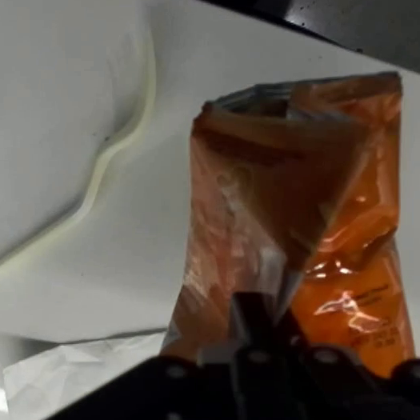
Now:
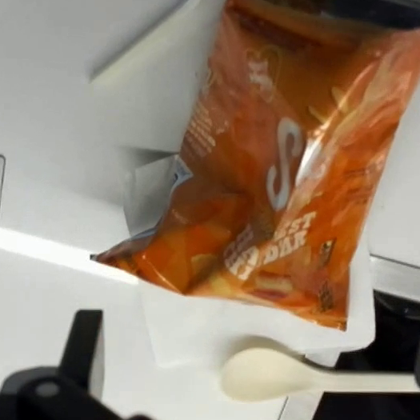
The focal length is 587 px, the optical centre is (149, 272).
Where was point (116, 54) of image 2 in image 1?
[5, 253]
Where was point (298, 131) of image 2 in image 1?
moved
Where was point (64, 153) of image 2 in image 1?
out of view
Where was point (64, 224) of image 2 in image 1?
out of view
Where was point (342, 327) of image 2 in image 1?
out of view
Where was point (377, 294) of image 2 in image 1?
out of view
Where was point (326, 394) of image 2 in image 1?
out of view
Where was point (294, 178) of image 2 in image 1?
moved
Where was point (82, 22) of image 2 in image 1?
out of view
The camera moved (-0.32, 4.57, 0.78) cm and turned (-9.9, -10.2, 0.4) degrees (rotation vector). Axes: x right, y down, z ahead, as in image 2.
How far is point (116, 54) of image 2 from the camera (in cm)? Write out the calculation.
In image 1: (5, 253)
Lens distortion: small
Without the rotation = (5, 253) rotated by (9.9, 10.2, -0.4) degrees = (110, 152)
Disparity in y = 152 - 54 = 98 px
Pixels from centre = 152 - 272 = -120 px
Depth = (focal length · move down - pixels from centre · move ahead) / disparity = (587 · 4.57 - (-120) · 0.78) / 98 = (2682.59 - (-93.6)) / 98 = 2776.19 / 98 = 28.3 cm
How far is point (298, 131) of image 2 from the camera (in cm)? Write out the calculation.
In image 1: it moved, so can't triangulate
Estimated depth ≈ 20.9 cm
